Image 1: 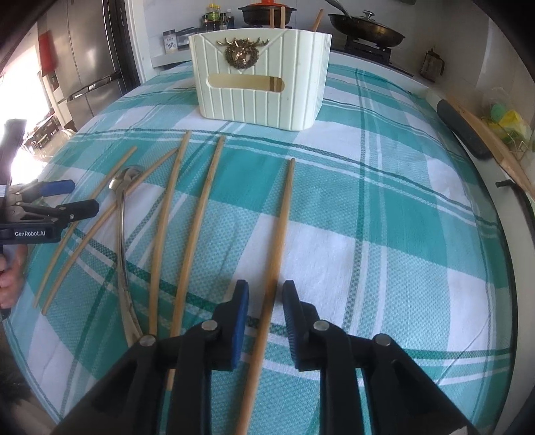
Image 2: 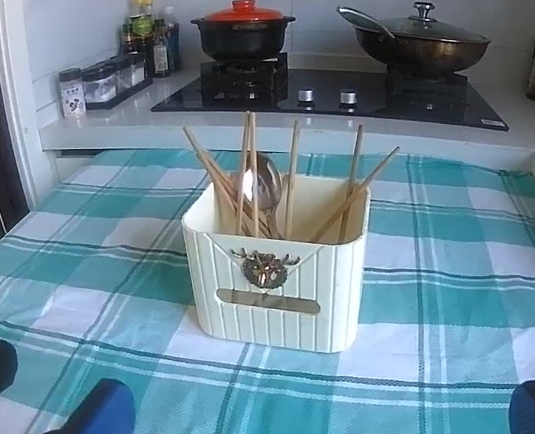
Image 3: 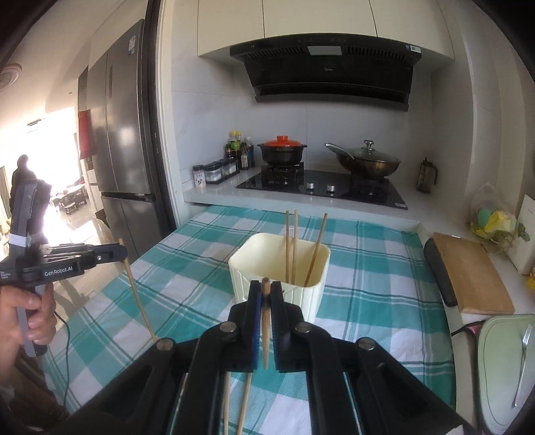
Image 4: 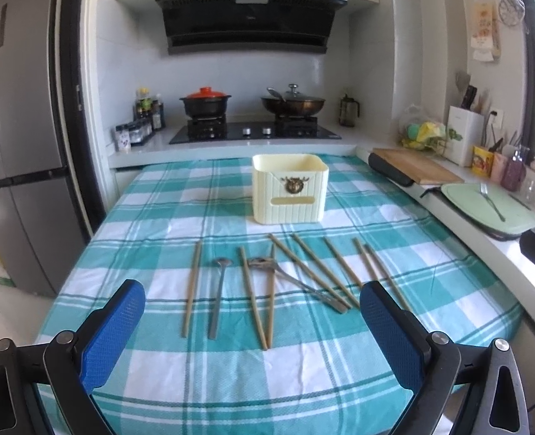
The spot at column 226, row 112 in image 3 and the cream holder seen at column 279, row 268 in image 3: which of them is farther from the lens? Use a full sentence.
Of the spot at column 226, row 112 in image 3 and the cream holder seen at column 279, row 268 in image 3, the one sitting further away is the spot at column 226, row 112 in image 3.
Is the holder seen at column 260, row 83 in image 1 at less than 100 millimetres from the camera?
Nope.
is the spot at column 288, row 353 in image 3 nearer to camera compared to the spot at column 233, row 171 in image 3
Yep.
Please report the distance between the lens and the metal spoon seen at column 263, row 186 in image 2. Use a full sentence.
The distance from the camera to the metal spoon seen at column 263, row 186 in image 2 is 467 millimetres.
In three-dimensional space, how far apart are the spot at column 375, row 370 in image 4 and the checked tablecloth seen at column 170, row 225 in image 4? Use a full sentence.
As the crow flies, the spot at column 375, row 370 in image 4 to the checked tablecloth seen at column 170, row 225 in image 4 is 495 millimetres.
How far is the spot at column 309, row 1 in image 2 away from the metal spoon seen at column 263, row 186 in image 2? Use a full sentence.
Between the spot at column 309, row 1 in image 2 and the metal spoon seen at column 263, row 186 in image 2, the distance is 962 millimetres.
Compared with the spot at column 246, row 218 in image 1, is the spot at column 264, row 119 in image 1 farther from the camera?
Yep.
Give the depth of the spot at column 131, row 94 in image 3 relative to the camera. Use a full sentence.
The spot at column 131, row 94 in image 3 appears at a camera distance of 701 millimetres.
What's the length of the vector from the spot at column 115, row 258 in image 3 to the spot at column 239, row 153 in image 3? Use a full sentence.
distance from the spot at column 115, row 258 in image 3 to the spot at column 239, row 153 in image 3 is roughly 1137 millimetres
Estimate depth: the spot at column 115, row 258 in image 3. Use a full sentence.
Relative to the camera, the spot at column 115, row 258 in image 3 sits at a depth of 193 millimetres.
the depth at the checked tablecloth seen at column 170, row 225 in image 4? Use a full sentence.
The checked tablecloth seen at column 170, row 225 in image 4 sits 557 millimetres from the camera.
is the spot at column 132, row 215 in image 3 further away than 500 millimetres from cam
Yep.
